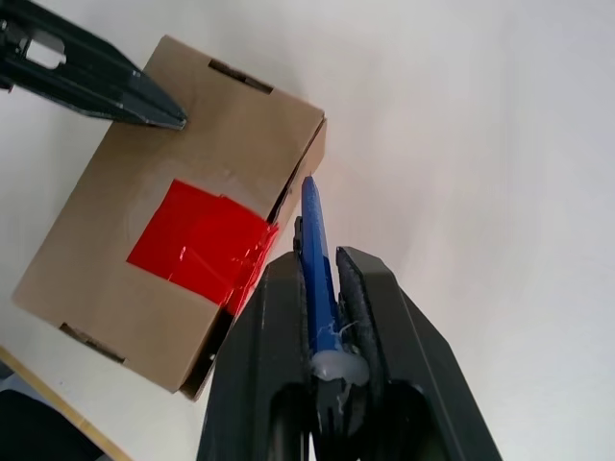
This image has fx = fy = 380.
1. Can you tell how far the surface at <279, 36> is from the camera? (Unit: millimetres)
About 249 mm.
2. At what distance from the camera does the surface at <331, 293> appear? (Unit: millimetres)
About 76 mm.
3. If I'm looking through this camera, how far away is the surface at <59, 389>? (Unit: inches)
About 9 in.
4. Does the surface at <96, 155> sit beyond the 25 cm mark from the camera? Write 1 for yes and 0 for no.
0
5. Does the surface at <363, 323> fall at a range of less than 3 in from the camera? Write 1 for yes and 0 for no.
1
